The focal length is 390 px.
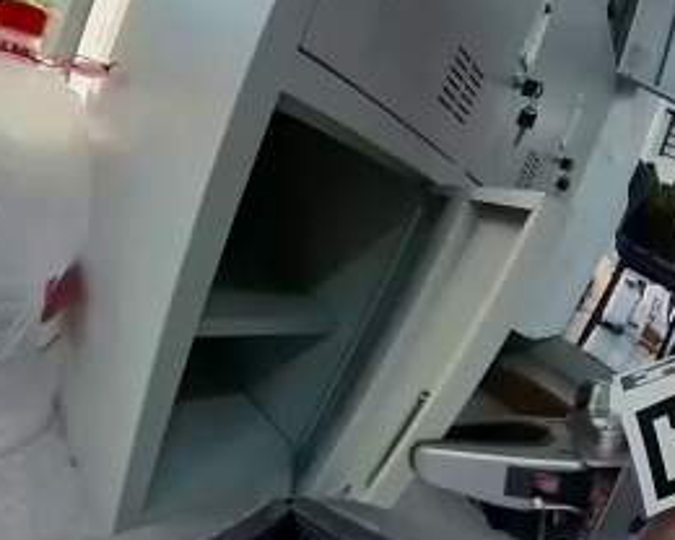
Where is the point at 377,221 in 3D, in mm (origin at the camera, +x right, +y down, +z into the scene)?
(52, -62, 510)

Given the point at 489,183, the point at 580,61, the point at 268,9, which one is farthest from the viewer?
the point at 580,61

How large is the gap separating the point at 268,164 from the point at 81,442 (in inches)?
19.98

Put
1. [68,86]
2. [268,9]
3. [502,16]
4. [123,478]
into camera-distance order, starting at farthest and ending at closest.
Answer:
1. [502,16]
2. [68,86]
3. [123,478]
4. [268,9]

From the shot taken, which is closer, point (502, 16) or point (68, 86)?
point (68, 86)

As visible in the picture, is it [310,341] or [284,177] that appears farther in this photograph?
[284,177]

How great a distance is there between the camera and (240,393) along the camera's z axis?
0.615 metres

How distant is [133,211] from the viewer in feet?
1.058

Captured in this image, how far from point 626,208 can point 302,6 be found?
1.501 metres

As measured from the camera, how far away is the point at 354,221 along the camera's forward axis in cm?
53.1

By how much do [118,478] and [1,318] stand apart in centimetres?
20.4

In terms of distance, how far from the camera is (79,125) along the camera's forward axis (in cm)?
36.0

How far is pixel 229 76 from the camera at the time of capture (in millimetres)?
243

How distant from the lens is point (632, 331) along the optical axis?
4.635m

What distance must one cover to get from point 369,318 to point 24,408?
1.490 feet

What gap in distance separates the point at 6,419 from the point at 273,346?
0.391m

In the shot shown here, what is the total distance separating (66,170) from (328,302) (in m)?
0.365

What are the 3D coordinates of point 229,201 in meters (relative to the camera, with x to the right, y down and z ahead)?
(-0.074, -0.049, 0.266)

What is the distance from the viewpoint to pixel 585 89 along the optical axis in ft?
2.224

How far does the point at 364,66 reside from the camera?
0.298m

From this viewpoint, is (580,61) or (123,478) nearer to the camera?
(123,478)

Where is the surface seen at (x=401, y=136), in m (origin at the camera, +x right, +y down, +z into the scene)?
(0.061, -0.126, 0.366)

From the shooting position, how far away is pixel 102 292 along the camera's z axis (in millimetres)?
358
